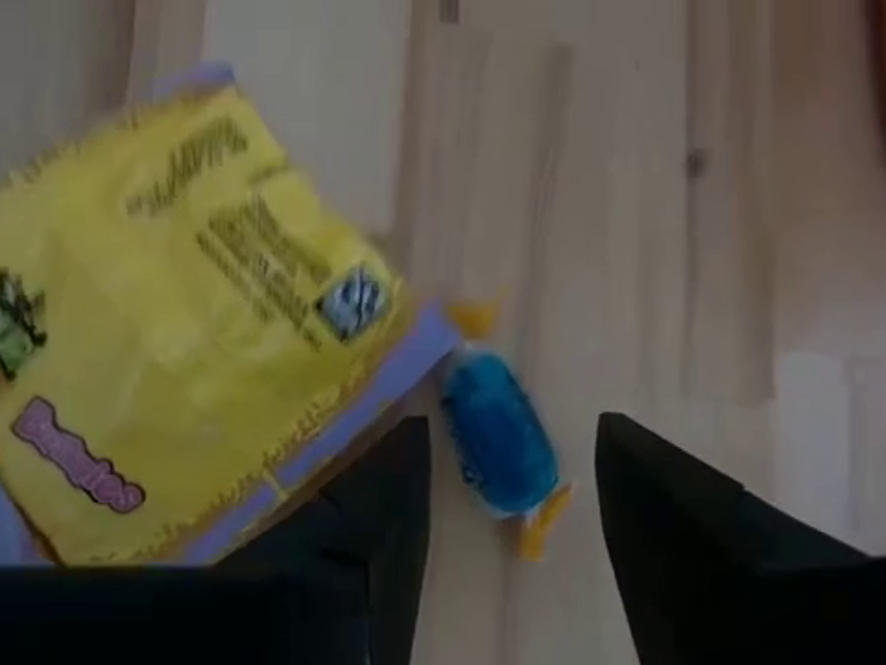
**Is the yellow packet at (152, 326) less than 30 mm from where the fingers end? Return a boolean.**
False

